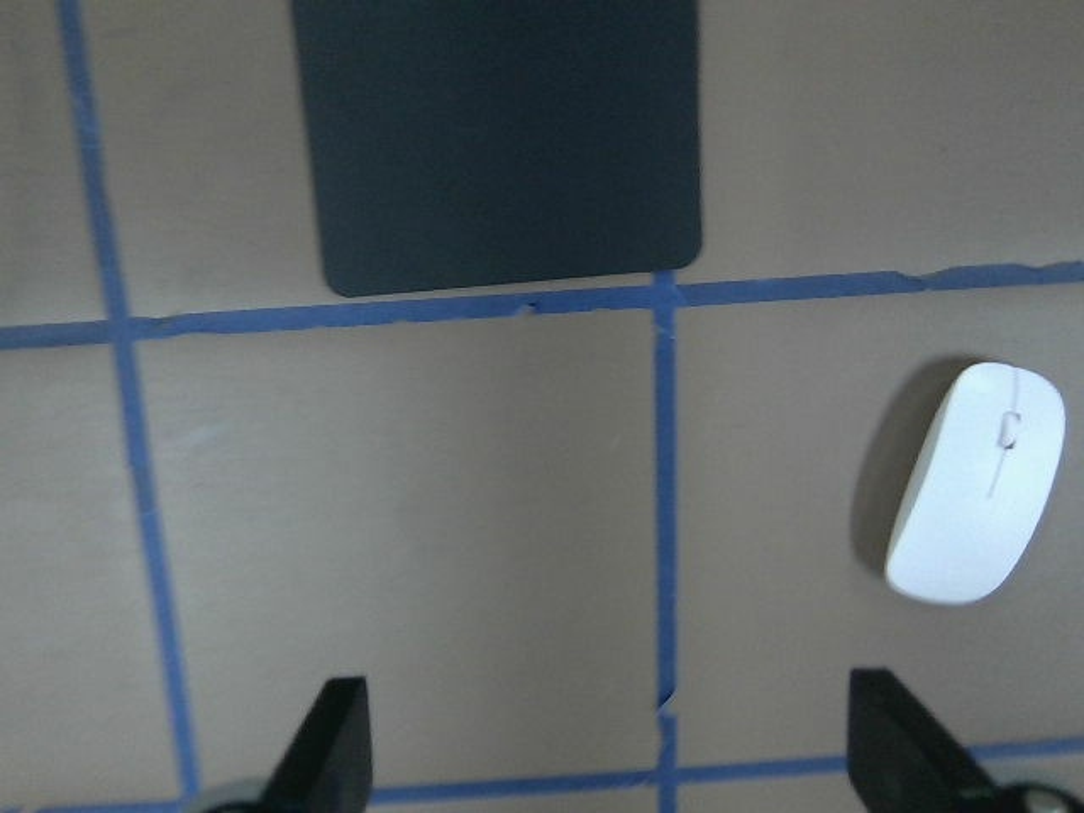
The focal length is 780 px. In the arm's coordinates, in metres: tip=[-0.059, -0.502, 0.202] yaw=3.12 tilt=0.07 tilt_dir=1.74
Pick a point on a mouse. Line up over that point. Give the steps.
Mouse: pixel (979, 483)
Spot straight below the gripper: (567, 464)
Offset right in the picture ≈ 0.179 m
Offset up in the picture ≈ -0.006 m
Picture right, in the arm's axes = (cos(yaw), sin(yaw)) = (cos(3.12), sin(3.12)) = (-1.000, 0.022)
Picture up, in the arm's axes = (-sin(yaw), cos(yaw)) = (-0.022, -1.000)
Move = offset right × picture right + offset up × picture up = 0.179 × (-1.000, 0.022) + (-0.006) × (-0.022, -1.000) = (-0.179, 0.010) m
New position = tip + move = (-0.059, -0.502) + (-0.179, 0.010) = (-0.238, -0.492) m
Distance to move = √((-0.179)² + 0.010²) = 0.179 m
Lined up before moving (within 0.02 m)? 0.179 ≥ 0.02, so no
